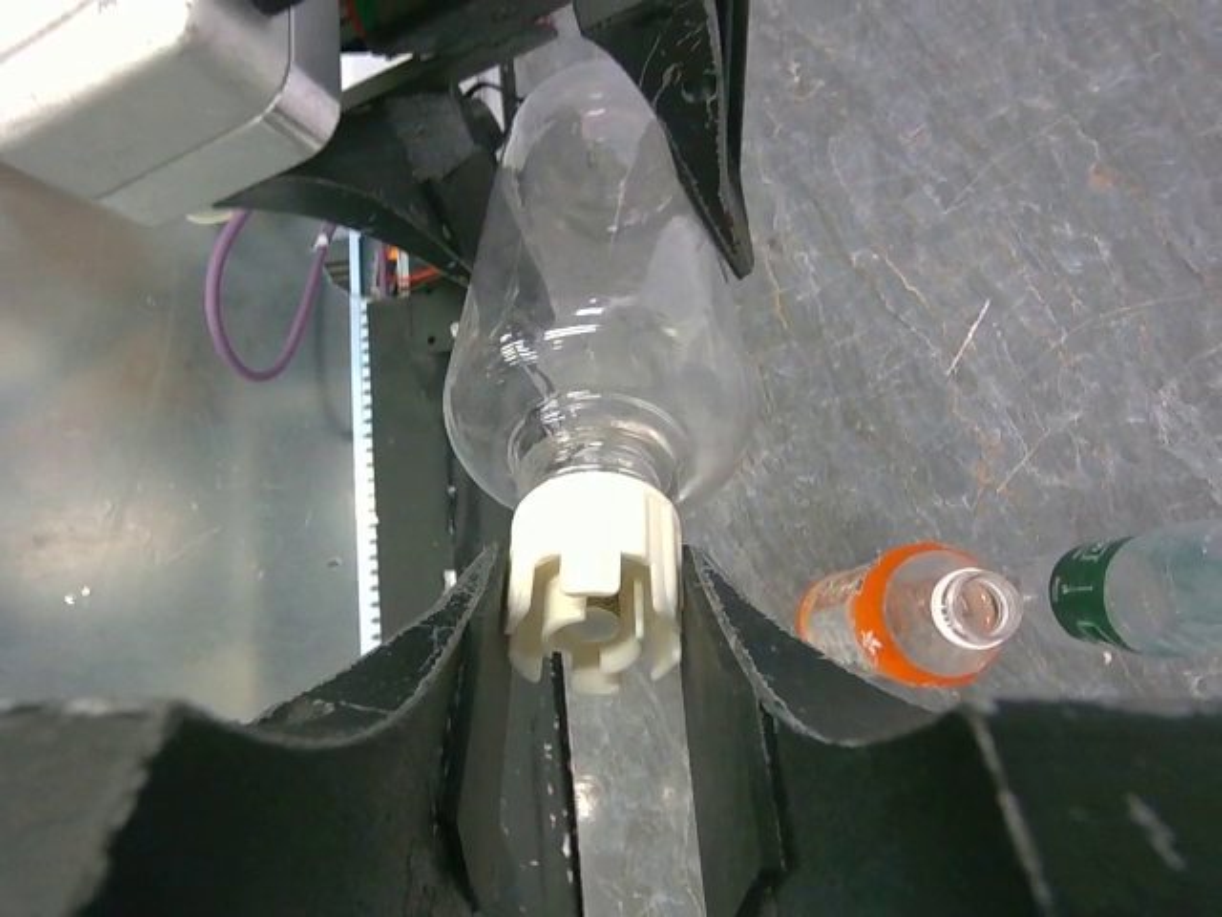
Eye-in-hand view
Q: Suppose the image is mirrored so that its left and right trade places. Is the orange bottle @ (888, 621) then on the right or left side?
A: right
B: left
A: B
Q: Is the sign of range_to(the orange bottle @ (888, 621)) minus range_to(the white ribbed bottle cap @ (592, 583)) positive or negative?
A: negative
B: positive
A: B
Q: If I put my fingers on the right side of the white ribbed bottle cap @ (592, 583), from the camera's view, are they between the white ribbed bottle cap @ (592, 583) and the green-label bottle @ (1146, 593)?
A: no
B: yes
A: B
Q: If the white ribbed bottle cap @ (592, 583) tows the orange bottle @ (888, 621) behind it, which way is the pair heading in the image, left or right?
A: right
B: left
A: B
